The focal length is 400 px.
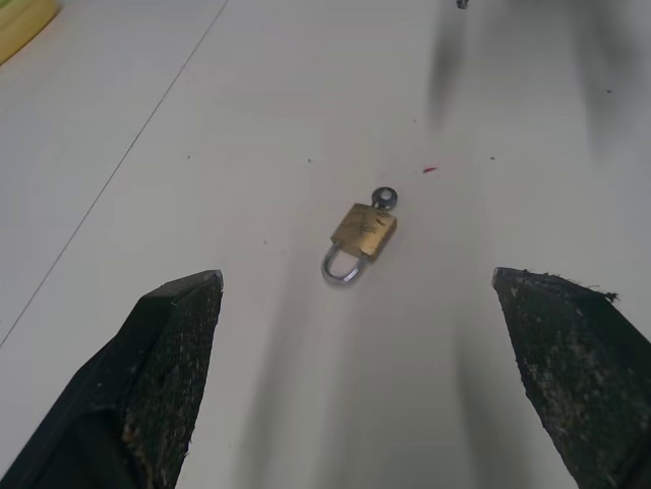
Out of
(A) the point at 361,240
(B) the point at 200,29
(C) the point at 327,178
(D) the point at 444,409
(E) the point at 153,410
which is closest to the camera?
(E) the point at 153,410

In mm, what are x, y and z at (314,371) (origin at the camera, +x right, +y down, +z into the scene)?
(-4, 55, 179)

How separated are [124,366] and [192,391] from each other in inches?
0.91

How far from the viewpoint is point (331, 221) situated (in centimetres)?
22.2

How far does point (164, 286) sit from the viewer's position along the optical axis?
8.6cm

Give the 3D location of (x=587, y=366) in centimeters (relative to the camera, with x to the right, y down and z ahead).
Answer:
(4.5, 2.0, 6.8)

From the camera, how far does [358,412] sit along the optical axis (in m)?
0.164

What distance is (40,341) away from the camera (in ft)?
0.798

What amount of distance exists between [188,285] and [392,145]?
184 mm

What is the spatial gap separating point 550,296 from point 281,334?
136 mm

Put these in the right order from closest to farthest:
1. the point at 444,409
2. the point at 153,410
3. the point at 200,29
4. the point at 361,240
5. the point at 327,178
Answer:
the point at 153,410 < the point at 444,409 < the point at 361,240 < the point at 327,178 < the point at 200,29

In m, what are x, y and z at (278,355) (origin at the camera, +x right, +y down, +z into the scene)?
(-0.021, 0.050, 0.188)

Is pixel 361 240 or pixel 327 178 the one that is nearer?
pixel 361 240

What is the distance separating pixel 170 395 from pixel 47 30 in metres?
0.725

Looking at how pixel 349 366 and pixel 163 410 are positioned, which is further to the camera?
pixel 349 366

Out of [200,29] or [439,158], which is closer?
[439,158]

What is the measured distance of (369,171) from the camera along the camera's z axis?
0.769 ft

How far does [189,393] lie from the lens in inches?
3.11

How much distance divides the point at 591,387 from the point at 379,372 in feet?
0.361

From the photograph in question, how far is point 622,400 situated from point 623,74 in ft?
0.768

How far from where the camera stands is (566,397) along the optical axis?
73mm

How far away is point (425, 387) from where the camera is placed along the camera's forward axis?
6.33 inches

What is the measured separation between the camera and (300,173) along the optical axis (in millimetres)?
250
